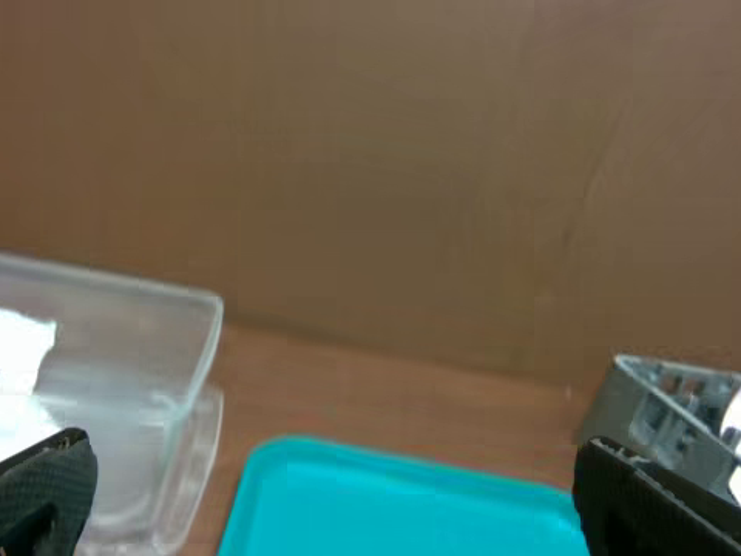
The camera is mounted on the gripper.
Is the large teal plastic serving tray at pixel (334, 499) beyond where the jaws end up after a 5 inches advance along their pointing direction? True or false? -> true
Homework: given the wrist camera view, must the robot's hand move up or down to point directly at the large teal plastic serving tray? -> down
